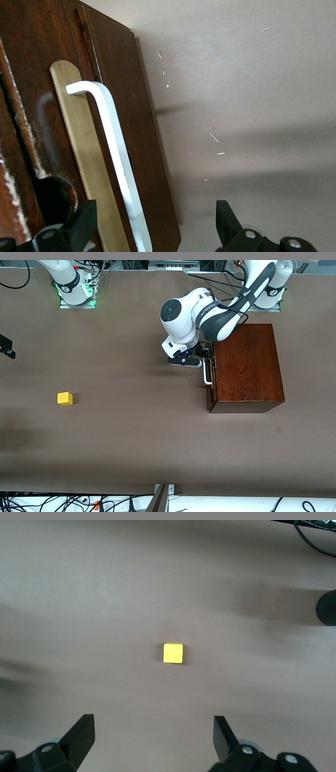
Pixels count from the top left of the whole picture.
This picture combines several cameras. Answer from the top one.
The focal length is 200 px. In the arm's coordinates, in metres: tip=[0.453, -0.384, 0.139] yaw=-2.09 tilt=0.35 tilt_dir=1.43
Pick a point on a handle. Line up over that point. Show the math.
Handle: at (113, 136)
Where the gripper would land: (194, 149)
Gap right in the image ~ -0.030 m
Gap up in the image ~ 0.058 m
Image right, in the arm's axes = (cos(yaw), sin(yaw)) = (cos(-2.09), sin(-2.09)) = (-0.496, -0.868)
Image up, in the arm's axes = (-sin(yaw), cos(yaw)) = (0.868, -0.496)
Move = gap right * image right + gap up * image up = -0.030 * (-0.496, -0.868) + 0.058 * (0.868, -0.496) = (0.065, -0.003) m
Target = tip + move = (0.453, -0.384) + (0.065, -0.003) = (0.518, -0.387) m
Length of the move = sqrt(0.065**2 + (-0.003)**2) = 0.065 m
Already lined up (within 0.02 m)? 0.065 >= 0.02, so no
